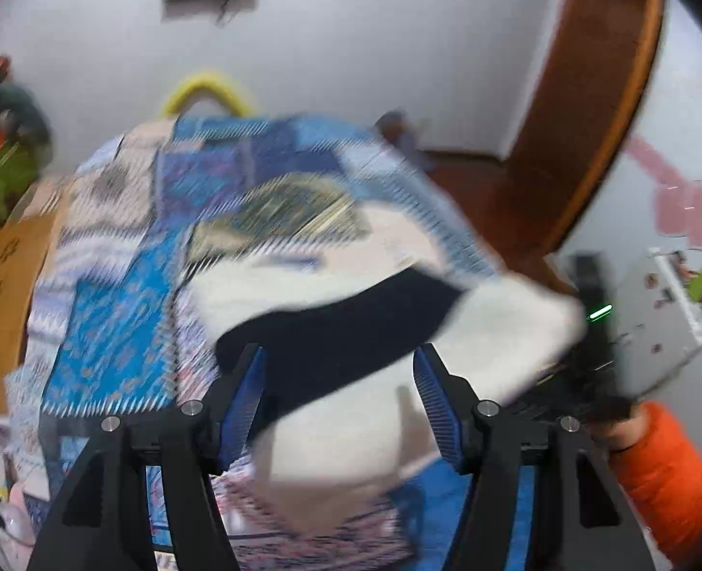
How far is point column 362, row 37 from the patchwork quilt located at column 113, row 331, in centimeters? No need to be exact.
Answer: Approximately 157 cm.
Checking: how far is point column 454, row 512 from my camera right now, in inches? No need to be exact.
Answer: Approximately 7 in.
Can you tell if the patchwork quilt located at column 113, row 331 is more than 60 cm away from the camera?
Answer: Nope.
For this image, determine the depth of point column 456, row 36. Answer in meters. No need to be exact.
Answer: Approximately 1.19 m.
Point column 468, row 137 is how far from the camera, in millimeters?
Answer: Approximately 1866 mm.
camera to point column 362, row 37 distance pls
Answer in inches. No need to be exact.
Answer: Approximately 43 in.
